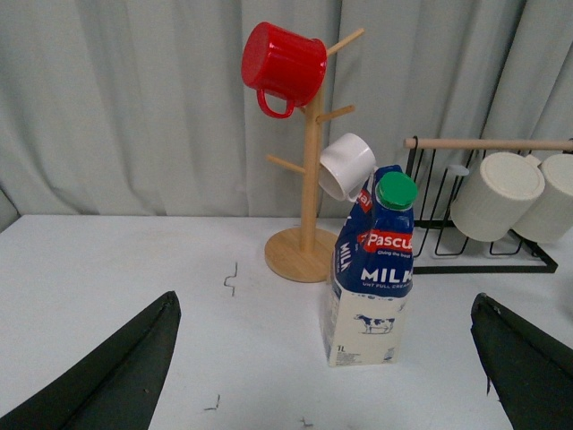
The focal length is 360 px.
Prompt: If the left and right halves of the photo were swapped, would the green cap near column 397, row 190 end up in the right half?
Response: no

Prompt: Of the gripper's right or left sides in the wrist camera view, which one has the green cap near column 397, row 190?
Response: right

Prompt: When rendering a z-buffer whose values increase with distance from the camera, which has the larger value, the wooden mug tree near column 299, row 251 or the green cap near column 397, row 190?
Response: the wooden mug tree

